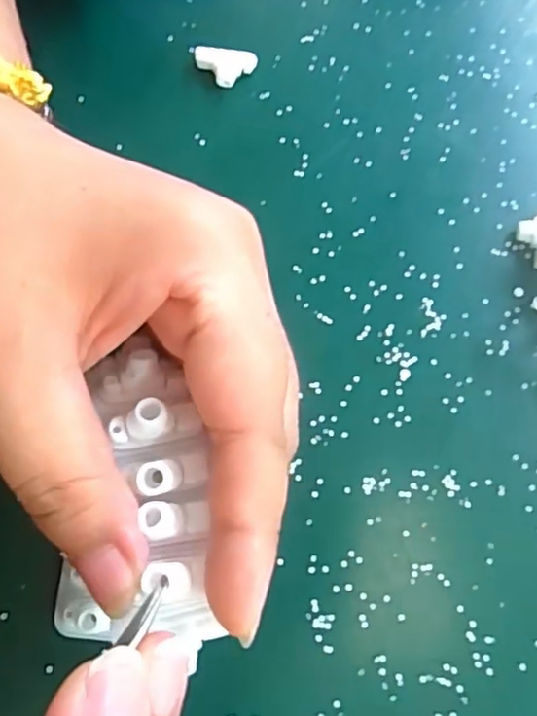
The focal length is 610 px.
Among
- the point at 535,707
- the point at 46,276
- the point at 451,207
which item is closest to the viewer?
the point at 46,276

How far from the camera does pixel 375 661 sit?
7.28 inches

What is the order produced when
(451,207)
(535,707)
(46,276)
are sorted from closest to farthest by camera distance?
(46,276) < (535,707) < (451,207)

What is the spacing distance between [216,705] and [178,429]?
9.4cm

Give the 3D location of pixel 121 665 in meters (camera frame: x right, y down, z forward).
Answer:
(-0.024, 0.050, 0.102)

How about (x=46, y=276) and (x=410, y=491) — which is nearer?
(x=46, y=276)

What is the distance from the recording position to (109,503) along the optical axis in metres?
0.128

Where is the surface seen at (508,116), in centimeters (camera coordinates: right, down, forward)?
(9.0, -9.1, 22.5)

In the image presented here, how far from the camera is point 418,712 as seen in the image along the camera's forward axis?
18.1 centimetres

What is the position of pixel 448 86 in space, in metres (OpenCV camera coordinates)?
(0.069, -0.104, 0.229)

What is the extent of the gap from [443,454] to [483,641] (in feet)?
0.182

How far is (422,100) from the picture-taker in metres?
0.228

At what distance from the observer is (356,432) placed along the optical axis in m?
0.200

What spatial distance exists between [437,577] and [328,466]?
0.047m

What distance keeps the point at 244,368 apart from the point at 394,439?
91 millimetres

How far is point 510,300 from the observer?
208 mm

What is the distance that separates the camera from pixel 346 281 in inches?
8.37

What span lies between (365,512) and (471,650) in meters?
0.050

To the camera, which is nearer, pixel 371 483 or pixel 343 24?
pixel 371 483

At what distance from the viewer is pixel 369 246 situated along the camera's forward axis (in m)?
0.216

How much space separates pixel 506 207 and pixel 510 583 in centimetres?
12.6

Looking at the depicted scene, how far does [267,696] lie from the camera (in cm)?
18.5

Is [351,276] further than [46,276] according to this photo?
Yes
